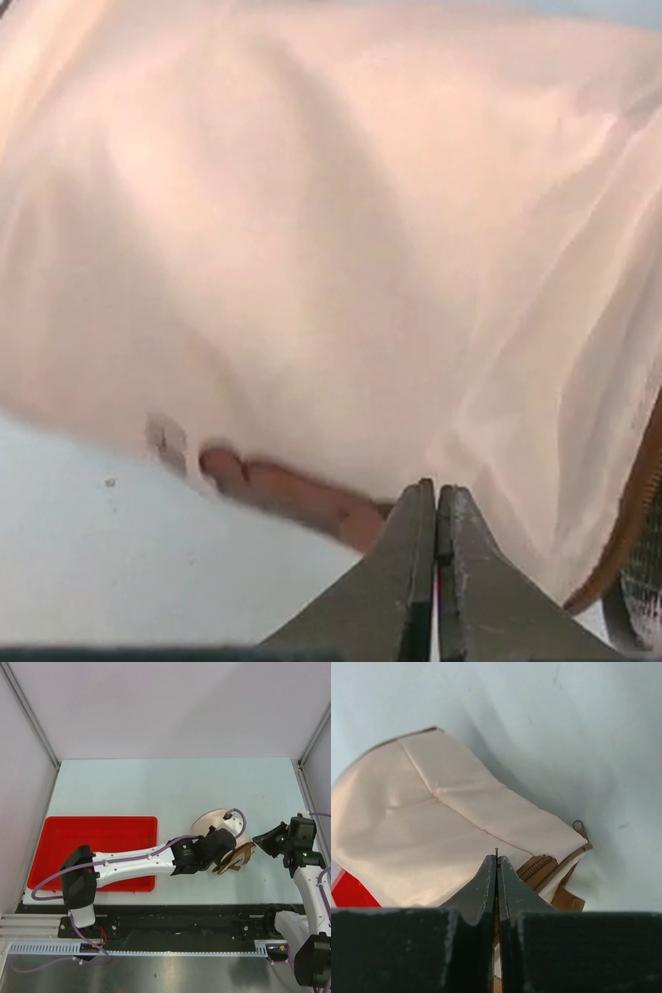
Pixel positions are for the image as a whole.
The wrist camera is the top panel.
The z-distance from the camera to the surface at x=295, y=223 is 19.7cm.
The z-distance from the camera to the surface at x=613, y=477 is 15.7cm.
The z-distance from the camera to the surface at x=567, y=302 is 16.7cm.
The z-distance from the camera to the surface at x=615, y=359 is 15.9cm.
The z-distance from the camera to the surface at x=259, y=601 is 31.2cm.
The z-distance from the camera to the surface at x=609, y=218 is 16.3cm.
